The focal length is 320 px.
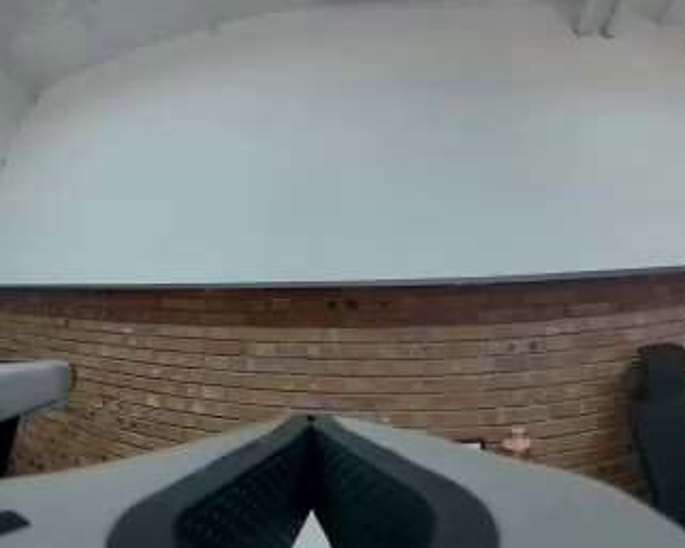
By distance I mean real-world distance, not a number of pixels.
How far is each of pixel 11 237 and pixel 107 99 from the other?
109.1 cm

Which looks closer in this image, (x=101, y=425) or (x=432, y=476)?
(x=432, y=476)

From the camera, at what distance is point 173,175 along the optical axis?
1311mm

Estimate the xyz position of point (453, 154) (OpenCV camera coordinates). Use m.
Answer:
(0.426, -0.448, 1.159)

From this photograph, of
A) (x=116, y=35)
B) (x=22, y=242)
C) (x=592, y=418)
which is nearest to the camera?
(x=592, y=418)

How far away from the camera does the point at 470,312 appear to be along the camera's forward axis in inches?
44.11

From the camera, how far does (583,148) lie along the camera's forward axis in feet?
3.612

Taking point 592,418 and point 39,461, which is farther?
point 39,461

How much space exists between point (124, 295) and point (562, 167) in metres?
1.944

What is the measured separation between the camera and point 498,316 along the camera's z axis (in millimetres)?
1104

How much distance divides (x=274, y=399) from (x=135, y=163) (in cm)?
131.9

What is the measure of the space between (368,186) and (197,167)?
768mm

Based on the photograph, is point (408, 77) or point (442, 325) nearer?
point (442, 325)

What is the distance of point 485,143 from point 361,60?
72.3cm

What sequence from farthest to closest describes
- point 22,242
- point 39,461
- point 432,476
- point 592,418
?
point 22,242 → point 39,461 → point 592,418 → point 432,476

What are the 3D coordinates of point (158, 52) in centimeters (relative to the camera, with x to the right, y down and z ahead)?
(-120.1, -149.2, 168.1)

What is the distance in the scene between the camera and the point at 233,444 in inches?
3.37

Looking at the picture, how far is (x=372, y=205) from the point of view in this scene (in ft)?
3.730

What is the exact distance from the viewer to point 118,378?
1197 mm

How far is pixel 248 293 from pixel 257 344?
20.9 cm

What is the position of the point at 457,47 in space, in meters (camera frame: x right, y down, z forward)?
(0.578, -1.081, 1.333)

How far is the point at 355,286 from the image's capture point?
1200 millimetres

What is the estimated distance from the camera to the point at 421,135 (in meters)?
1.203
